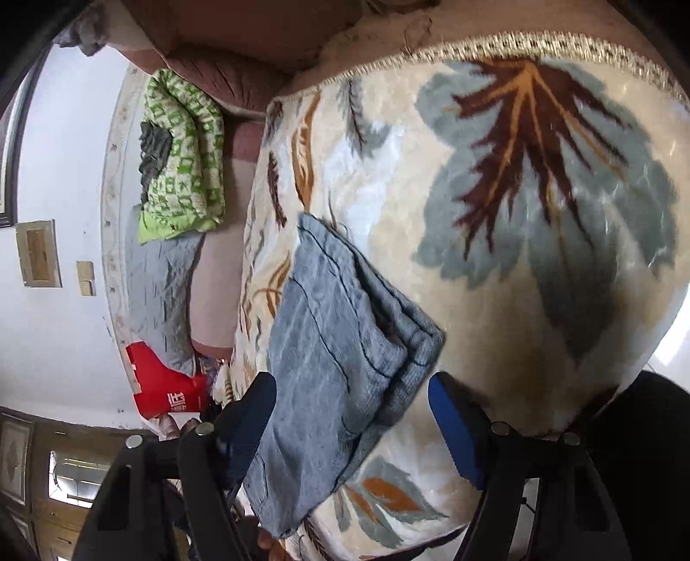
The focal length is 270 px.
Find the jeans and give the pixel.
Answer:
[345, 345]

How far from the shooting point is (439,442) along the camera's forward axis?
0.359 feet

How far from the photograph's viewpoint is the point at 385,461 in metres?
0.140

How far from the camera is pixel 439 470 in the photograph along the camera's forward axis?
10.8cm

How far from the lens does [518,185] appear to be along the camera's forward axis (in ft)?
0.240

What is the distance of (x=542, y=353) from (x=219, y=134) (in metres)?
0.692

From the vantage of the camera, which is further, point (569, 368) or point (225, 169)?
point (225, 169)

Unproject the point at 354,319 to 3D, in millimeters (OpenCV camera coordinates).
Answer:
(3, 8, 143)

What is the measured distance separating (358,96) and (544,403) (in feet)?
0.750

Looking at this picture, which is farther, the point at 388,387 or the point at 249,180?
the point at 249,180

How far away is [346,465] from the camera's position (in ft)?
0.544

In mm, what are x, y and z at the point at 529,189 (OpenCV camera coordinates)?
(62, -39, 70)

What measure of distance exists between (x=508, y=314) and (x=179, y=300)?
2.812 feet

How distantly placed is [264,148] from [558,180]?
596 millimetres

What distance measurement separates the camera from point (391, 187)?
13.1cm

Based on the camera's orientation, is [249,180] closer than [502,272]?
No

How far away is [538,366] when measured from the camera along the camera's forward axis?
0.070 m

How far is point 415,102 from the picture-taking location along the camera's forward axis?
0.109 meters
